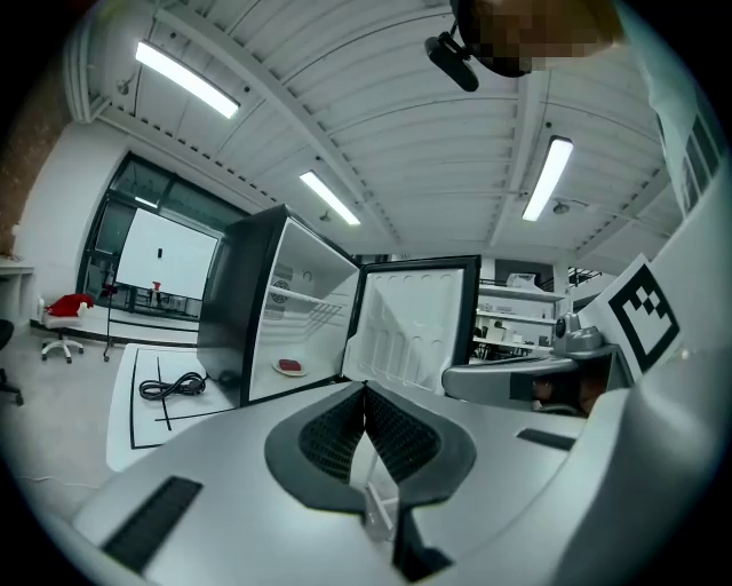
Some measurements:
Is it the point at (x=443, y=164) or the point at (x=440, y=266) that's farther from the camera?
the point at (x=443, y=164)

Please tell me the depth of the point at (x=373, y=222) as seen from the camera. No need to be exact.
approximately 128 inches

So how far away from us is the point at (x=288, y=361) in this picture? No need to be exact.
approximately 21 inches

